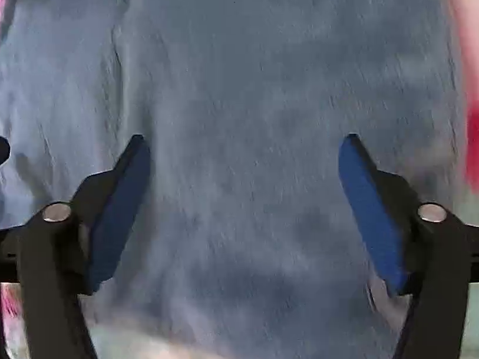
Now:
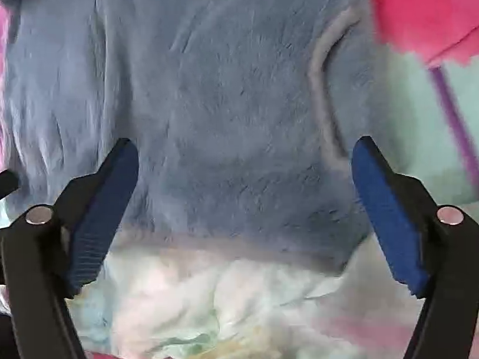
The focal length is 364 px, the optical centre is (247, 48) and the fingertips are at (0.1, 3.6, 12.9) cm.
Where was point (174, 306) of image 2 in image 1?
out of view
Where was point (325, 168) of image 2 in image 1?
[383, 313]
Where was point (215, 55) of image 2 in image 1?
[273, 157]
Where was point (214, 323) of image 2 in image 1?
out of view
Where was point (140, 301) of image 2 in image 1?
out of view
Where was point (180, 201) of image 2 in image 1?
[207, 313]
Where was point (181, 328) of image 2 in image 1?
out of view
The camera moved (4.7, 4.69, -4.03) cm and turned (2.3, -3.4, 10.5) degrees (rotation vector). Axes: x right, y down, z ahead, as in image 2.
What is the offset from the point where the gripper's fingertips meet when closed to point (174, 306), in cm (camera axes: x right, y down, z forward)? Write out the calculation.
In image 1: out of view, so can't triangulate
Estimated depth ≈ 14.7 cm
Right of the camera ≈ -3.7 cm
Down from the camera ≈ 13.0 cm
Offset = (right, down, depth) - fingertips = (-3.7, 13.0, 14.7) - (0.1, 3.6, 12.9) = (-3.8, 9.4, 1.8) cm
If I closed now, would that point be between the fingertips? no
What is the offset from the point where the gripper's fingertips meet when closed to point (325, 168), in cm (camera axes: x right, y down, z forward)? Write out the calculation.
In image 1: (383, 313)
Lens distortion: too large to triangulate
Estimated depth ≈ 13.8 cm
Right of the camera ≈ 3.1 cm
Down from the camera ≈ 4.8 cm
Offset = (right, down, depth) - fingertips = (3.1, 4.8, 13.8) - (0.1, 3.6, 12.9) = (3.0, 1.2, 0.9) cm
If I closed now, would that point be between the fingertips? maybe
